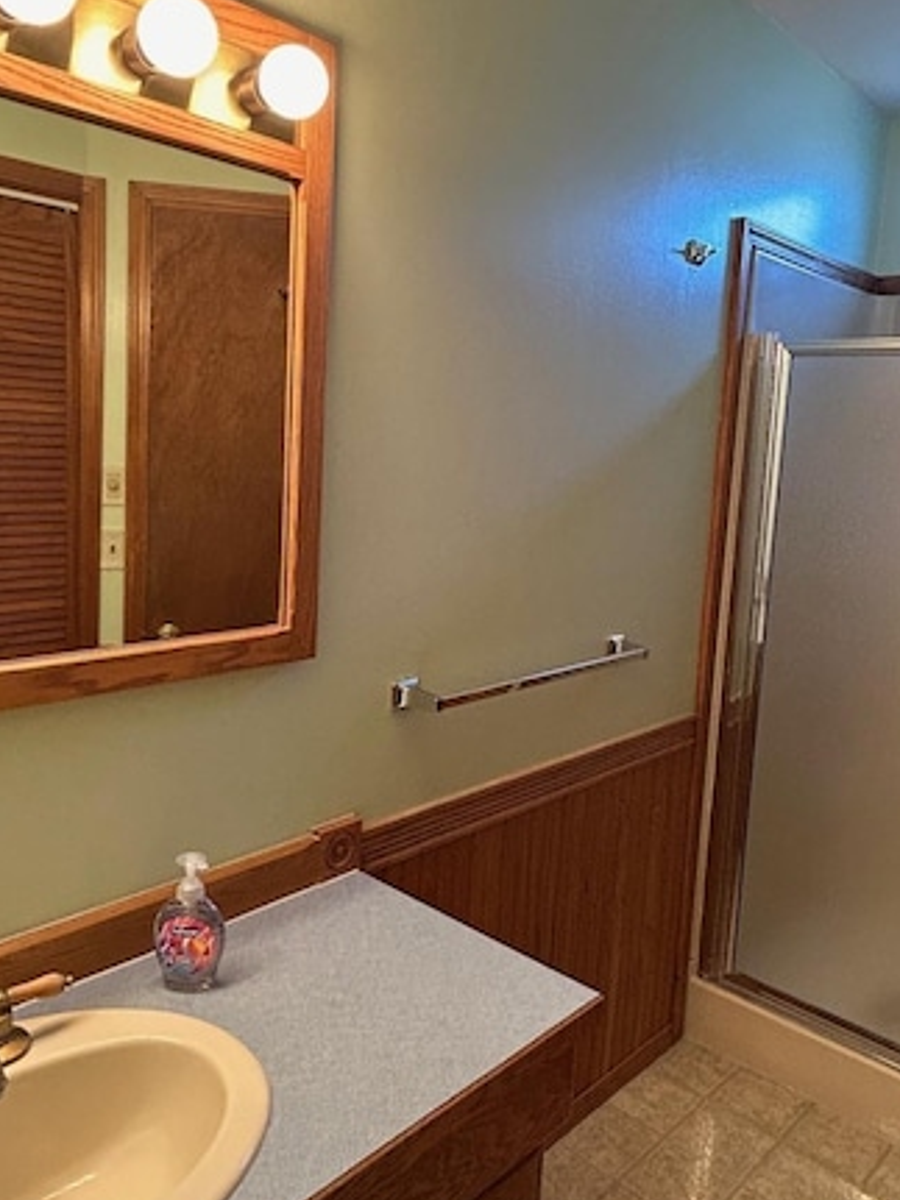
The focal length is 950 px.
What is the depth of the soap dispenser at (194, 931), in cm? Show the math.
Endpoints: (190, 852), (190, 992)
Physical span ~ 17.7 cm
Span in the image = 992 - 852 = 140 px
Depth = focal length * physical span / span in the image = 950 * 17.7 / 140 = 120.1 cm
